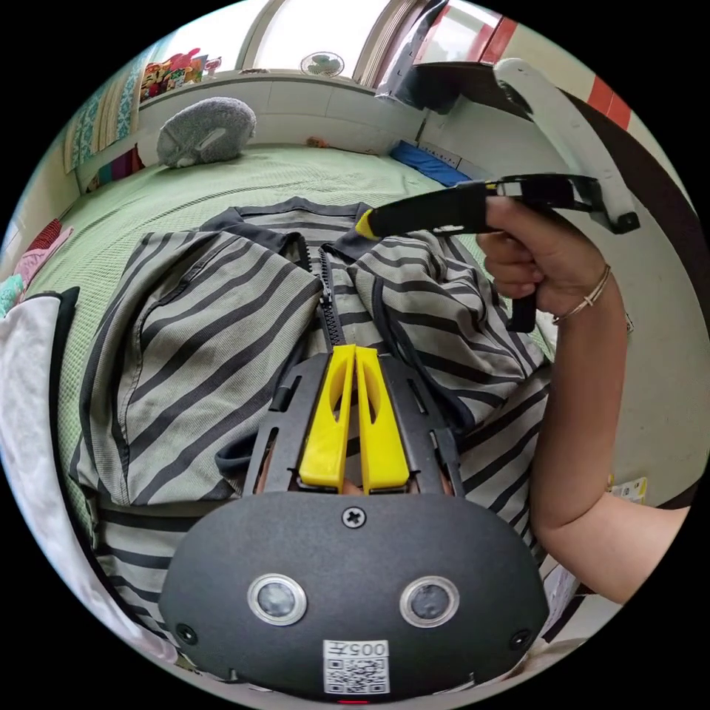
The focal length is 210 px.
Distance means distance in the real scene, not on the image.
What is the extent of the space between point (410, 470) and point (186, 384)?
0.566 ft

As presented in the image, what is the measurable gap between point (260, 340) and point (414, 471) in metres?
0.16

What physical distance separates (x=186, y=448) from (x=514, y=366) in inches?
12.58

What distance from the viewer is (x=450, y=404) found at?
0.17m

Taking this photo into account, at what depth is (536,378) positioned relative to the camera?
0.22 meters

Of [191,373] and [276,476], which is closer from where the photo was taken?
[276,476]

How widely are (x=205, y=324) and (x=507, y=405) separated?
0.31m

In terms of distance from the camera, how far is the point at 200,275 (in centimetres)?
17.1

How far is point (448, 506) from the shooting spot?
0.157ft

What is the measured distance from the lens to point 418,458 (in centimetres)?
6.7

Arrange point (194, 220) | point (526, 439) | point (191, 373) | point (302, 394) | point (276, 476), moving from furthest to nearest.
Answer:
point (194, 220) > point (526, 439) > point (191, 373) > point (302, 394) > point (276, 476)

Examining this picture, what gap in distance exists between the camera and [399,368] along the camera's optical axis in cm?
10.7

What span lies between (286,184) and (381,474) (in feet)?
1.98

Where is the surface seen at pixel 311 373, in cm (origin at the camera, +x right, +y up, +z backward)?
(-2.3, -0.7, -10.1)

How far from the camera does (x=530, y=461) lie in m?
0.17

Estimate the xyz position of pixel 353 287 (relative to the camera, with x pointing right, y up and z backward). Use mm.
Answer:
(-6, 79, -219)

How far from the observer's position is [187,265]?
0.17m

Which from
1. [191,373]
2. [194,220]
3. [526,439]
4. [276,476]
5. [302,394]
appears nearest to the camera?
[276,476]

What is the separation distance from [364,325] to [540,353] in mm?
260

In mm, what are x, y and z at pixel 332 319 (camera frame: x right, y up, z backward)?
(-25, 39, -196)

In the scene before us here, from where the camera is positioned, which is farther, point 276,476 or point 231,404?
point 231,404

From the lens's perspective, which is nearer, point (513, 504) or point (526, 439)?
point (513, 504)

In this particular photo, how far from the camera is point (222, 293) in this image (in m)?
0.17
